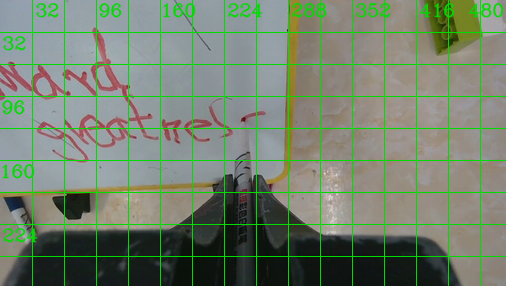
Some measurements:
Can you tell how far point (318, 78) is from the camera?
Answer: 26.0 centimeters
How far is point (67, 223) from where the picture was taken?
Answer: 26.5 centimeters
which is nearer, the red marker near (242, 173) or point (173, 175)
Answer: The red marker near (242, 173)
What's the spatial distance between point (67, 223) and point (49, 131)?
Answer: 12.4 centimeters
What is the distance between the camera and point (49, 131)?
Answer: 19.3 centimeters
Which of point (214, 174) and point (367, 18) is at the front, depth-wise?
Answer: Point (214, 174)
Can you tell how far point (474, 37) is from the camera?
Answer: 22.4 centimeters
